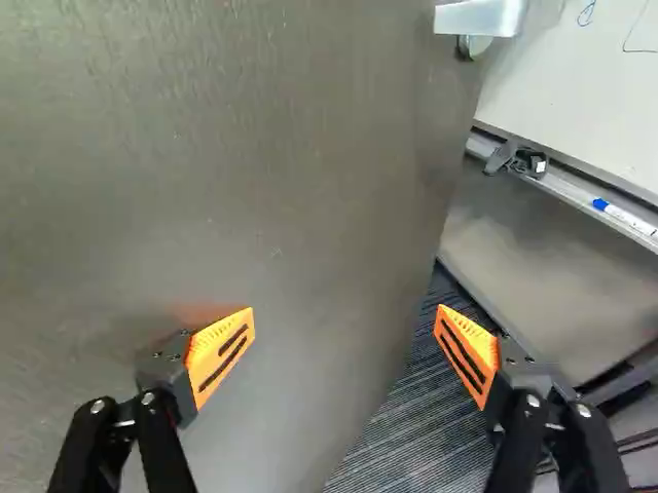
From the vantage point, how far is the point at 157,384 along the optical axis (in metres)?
0.10

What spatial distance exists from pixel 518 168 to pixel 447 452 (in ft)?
2.85

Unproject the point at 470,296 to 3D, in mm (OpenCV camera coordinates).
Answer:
(623, 194, 1155)

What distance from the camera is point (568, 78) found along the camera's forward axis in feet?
1.73

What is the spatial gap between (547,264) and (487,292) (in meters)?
0.30

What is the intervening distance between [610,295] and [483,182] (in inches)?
21.53

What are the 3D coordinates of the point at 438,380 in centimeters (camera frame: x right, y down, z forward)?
(37.1, 46.4, 90.4)

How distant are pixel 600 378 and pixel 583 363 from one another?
0.185ft

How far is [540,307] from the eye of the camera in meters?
0.87

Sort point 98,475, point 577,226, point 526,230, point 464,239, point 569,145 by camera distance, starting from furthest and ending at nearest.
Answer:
point 464,239, point 526,230, point 577,226, point 569,145, point 98,475

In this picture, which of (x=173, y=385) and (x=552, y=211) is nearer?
(x=173, y=385)

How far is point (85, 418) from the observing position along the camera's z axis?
0.299 ft

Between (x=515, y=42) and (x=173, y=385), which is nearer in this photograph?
(x=173, y=385)

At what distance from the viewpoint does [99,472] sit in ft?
0.27

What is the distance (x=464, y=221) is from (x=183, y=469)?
4.120 ft

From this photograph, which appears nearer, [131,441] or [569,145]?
[131,441]

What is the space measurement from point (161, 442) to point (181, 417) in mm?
29

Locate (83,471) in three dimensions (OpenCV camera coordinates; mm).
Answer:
(-83, 71, 75)

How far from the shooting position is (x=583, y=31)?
471 mm

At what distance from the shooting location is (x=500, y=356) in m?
0.12

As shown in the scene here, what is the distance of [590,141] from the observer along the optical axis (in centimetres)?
52.7

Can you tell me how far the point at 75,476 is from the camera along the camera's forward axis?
0.07m

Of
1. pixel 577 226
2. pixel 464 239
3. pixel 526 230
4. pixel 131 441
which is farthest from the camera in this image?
pixel 464 239
